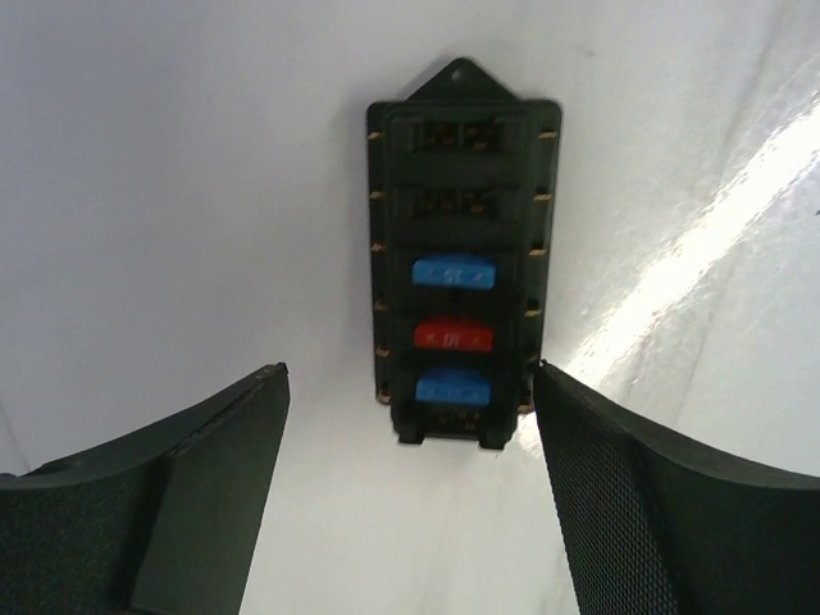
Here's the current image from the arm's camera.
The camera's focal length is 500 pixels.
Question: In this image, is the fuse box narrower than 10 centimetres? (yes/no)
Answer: Yes.

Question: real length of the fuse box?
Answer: Roughly 10.6 centimetres.

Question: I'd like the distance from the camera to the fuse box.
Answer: Roughly 12.7 centimetres from the viewpoint.

